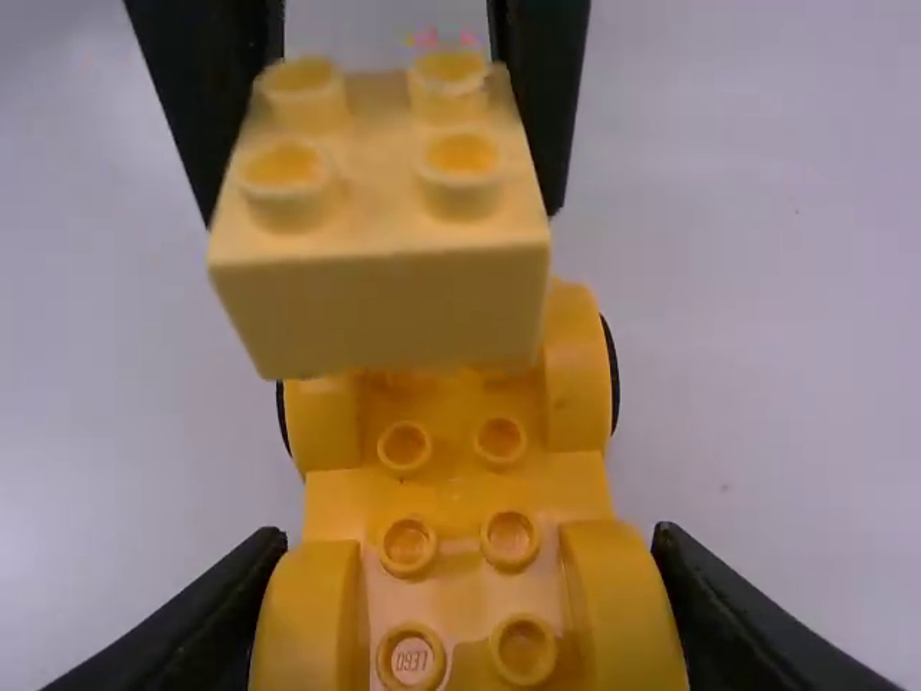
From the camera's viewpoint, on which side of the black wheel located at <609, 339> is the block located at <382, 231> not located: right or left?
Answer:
right
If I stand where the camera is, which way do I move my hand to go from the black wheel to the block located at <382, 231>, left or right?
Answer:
left
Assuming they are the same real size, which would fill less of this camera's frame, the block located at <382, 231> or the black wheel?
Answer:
the black wheel
